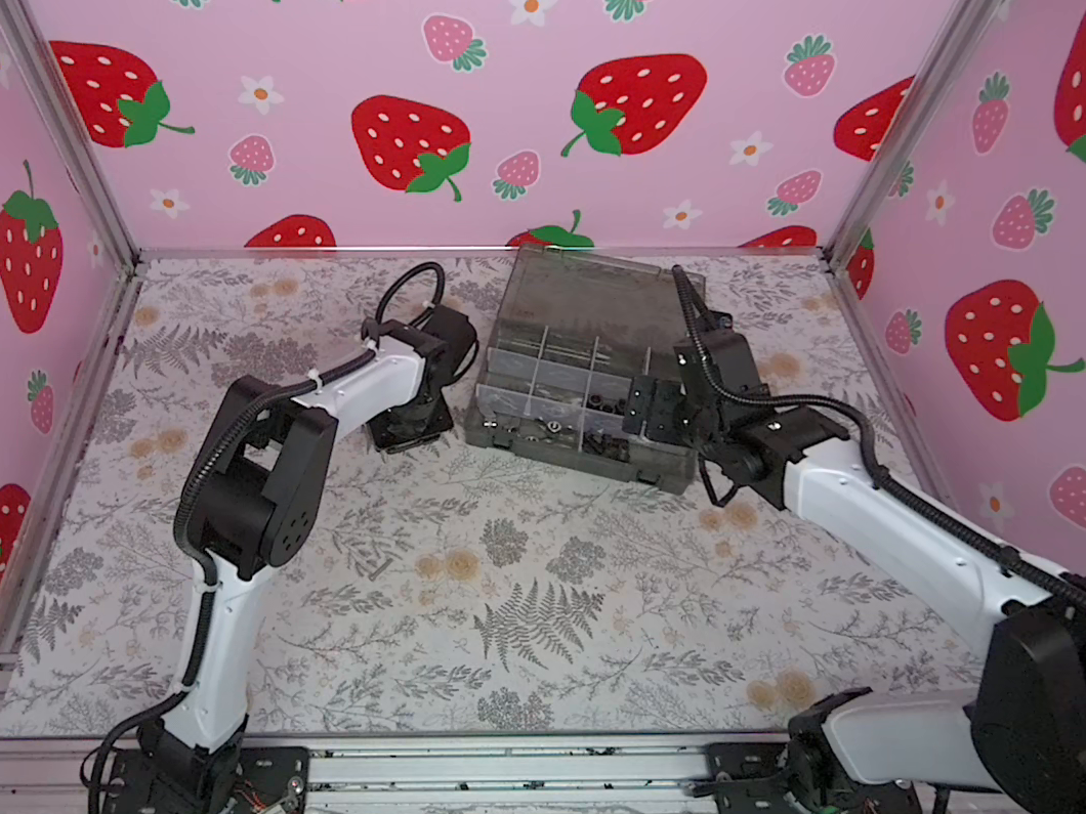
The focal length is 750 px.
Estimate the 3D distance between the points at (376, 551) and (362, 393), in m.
0.341
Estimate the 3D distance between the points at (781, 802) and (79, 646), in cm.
76.4
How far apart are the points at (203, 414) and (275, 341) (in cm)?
15.0
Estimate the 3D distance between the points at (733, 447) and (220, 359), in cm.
74.1
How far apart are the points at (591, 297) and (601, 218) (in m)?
0.137
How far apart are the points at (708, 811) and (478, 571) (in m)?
0.330
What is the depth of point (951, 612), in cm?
48.2
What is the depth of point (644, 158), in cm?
113.2
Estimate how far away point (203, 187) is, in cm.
117.1
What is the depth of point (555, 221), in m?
1.234
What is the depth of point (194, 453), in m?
1.006
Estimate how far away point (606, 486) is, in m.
0.970
